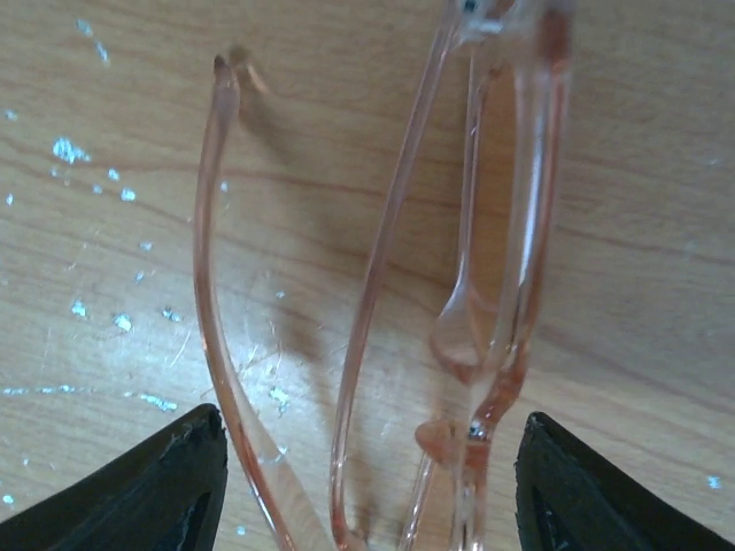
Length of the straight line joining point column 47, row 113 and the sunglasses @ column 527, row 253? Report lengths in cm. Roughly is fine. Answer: approx 12 cm
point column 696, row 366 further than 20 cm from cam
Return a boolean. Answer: False
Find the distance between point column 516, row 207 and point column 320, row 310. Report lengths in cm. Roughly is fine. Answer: My estimate is 5 cm.
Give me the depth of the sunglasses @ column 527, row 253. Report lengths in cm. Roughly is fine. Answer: I'd say 10 cm.
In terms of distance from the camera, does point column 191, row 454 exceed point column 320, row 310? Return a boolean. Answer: False
